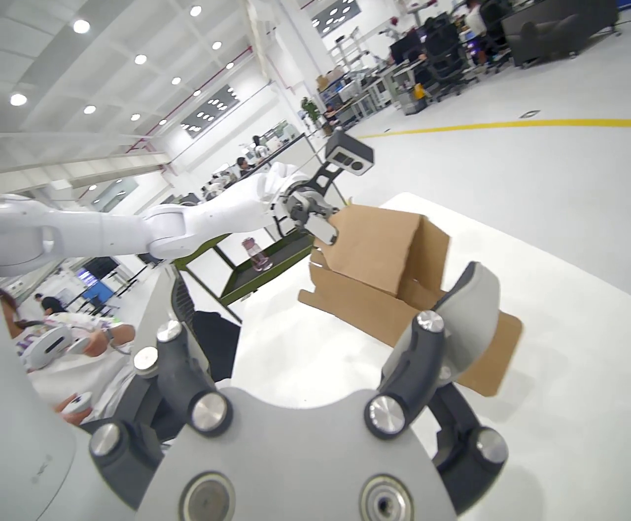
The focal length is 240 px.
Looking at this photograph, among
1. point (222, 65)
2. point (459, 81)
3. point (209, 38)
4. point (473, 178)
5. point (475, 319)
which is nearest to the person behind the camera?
point (475, 319)

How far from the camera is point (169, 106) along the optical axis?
5.609 metres

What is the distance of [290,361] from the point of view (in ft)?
1.455

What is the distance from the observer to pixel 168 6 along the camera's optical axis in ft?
11.488

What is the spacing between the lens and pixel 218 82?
544.3 centimetres

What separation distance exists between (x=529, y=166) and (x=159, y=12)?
5652 mm

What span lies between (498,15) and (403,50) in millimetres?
897

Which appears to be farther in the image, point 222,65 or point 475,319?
point 222,65

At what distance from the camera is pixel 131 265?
201.55 inches

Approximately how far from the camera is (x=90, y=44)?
327.4 centimetres

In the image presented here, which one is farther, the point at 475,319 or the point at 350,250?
the point at 350,250

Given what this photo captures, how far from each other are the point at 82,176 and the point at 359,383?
23.043 ft

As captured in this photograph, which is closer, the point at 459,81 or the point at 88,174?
the point at 459,81

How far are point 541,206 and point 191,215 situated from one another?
4.478 feet

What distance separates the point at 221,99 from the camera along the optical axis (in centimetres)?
561.9

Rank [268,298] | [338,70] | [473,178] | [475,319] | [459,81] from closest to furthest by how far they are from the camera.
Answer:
[475,319] < [268,298] < [473,178] < [459,81] < [338,70]

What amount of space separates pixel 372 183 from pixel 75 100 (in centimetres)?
577.8

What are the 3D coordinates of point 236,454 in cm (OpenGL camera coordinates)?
(-1.7, -4.6, -4.9)

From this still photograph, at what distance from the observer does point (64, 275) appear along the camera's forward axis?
4543 mm

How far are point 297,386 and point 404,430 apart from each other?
38.9cm

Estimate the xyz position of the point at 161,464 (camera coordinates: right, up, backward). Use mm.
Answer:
(-33, -46, -45)

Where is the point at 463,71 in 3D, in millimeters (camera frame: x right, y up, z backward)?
(1483, 1781, -2207)

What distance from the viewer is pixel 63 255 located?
0.411m
